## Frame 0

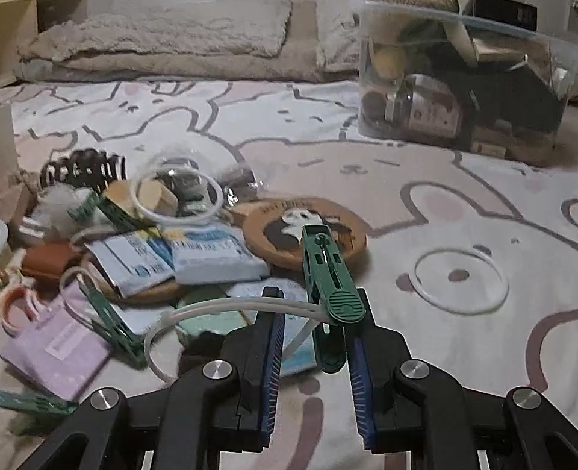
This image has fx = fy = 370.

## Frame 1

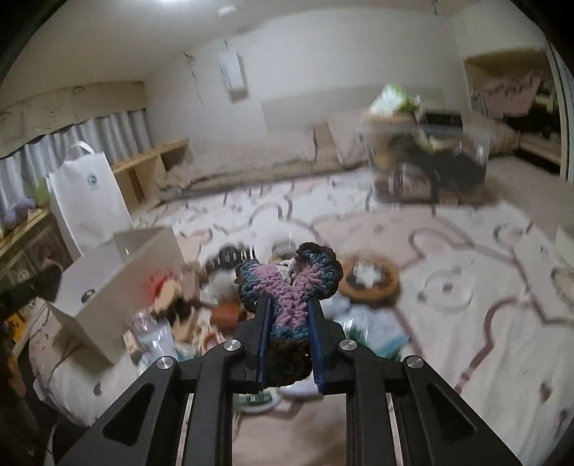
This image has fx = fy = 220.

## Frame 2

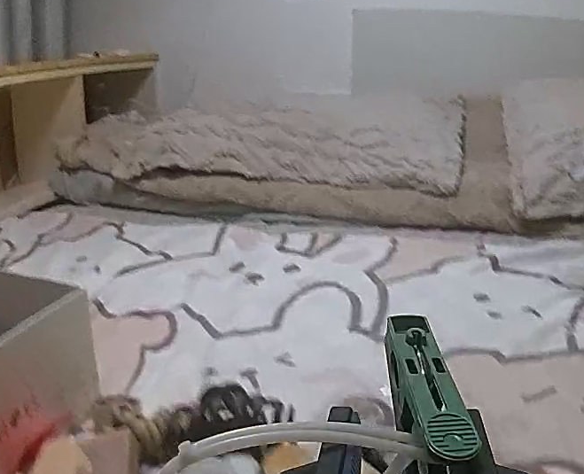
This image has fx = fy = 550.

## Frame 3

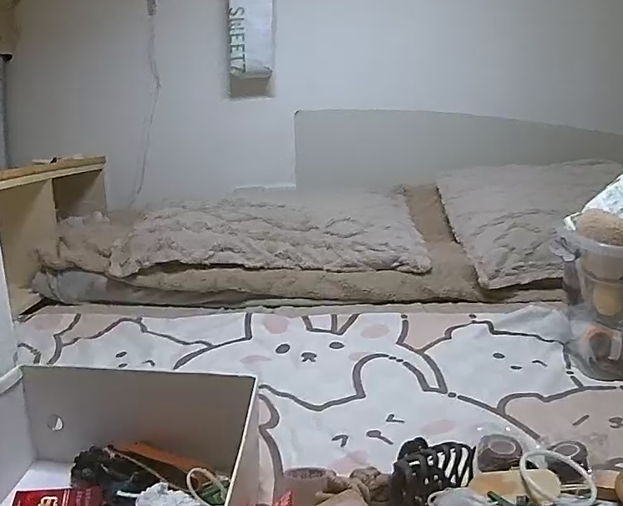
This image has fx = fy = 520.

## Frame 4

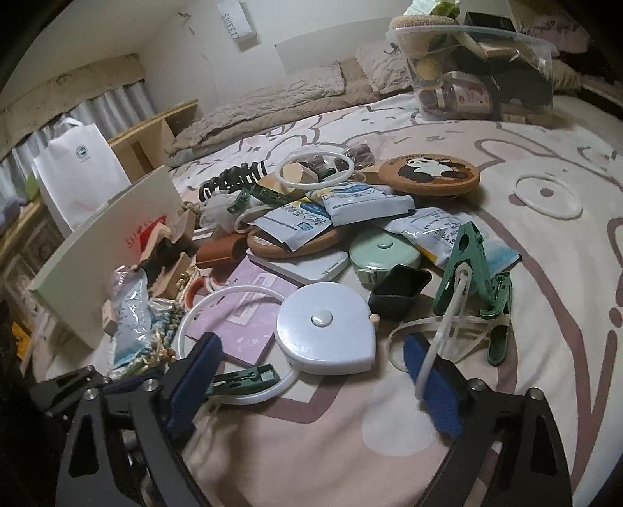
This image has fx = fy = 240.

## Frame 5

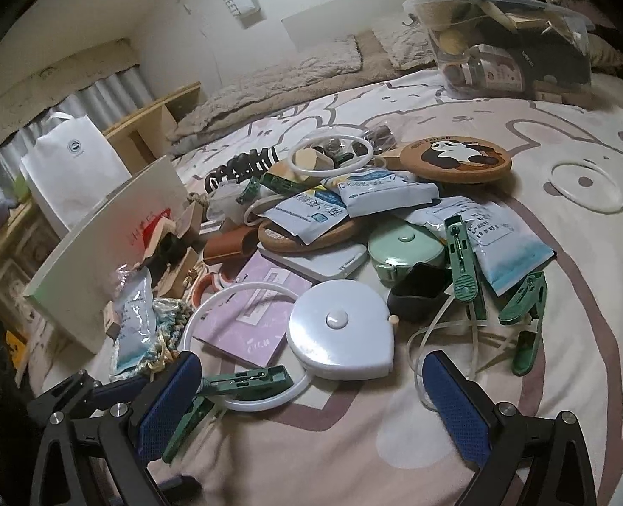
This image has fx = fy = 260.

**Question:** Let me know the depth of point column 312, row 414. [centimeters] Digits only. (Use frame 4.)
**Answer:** 9.7

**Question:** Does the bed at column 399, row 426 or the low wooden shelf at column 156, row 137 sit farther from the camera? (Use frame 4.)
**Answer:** low wooden shelf

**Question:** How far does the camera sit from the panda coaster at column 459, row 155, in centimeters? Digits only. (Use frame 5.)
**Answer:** 17.2

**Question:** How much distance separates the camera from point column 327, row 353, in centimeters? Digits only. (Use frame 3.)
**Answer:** 77.1

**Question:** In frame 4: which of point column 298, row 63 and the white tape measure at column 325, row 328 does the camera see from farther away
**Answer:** point column 298, row 63

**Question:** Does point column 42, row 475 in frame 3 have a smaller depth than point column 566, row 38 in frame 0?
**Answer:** yep

